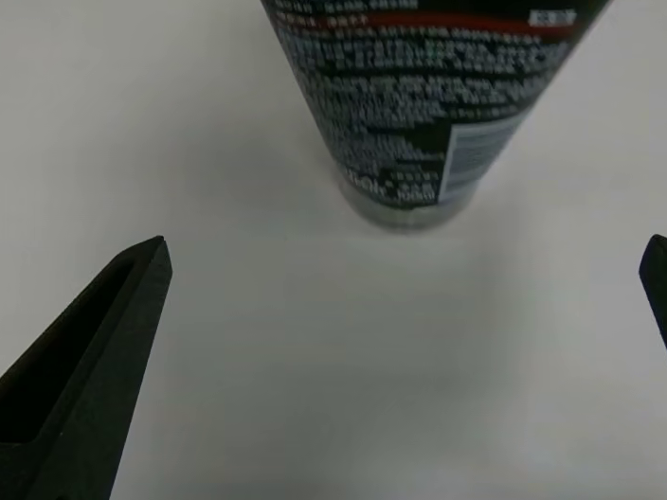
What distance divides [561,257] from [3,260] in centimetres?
19.3

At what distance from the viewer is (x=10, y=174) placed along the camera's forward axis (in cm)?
22.7

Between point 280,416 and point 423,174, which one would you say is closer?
point 423,174

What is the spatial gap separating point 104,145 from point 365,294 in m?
0.11

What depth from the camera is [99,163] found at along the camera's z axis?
0.742 feet

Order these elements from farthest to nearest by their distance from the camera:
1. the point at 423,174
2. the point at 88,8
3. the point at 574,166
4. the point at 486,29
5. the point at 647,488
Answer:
1. the point at 88,8
2. the point at 574,166
3. the point at 647,488
4. the point at 423,174
5. the point at 486,29

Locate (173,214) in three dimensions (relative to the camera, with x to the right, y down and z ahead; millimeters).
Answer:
(-56, -12, 219)

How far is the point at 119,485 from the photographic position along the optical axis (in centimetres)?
19.6

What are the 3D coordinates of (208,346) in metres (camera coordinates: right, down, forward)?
(-0.042, 0.032, 0.206)

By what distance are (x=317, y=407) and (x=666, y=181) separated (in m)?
0.14

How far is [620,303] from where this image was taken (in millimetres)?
199

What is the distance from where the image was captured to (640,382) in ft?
0.63

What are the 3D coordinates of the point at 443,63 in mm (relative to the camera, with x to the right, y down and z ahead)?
(22, -38, 126)

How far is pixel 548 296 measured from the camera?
0.20 m

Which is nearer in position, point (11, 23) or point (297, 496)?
point (297, 496)

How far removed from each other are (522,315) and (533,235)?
0.03 meters

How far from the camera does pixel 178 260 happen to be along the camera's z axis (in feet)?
0.70

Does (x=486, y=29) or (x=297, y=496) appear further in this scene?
(x=297, y=496)

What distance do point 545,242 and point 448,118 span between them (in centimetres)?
8.4

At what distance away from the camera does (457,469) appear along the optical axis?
0.19 metres

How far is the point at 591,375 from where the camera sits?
0.637 ft

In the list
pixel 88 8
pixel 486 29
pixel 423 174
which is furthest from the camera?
pixel 88 8

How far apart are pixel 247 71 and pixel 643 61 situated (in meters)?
0.14
